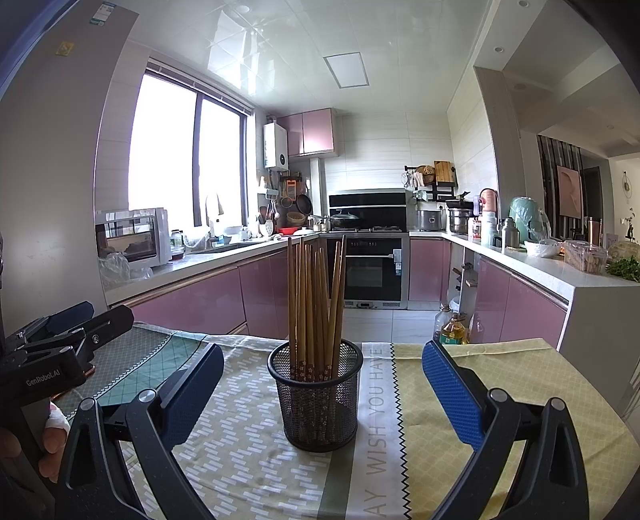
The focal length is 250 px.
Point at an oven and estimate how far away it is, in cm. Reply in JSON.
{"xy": [376, 273], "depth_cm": 241.9}
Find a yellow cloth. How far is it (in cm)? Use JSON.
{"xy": [432, 441], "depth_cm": 19.7}
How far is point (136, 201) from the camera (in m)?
1.15
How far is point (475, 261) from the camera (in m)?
1.38
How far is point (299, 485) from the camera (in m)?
0.16
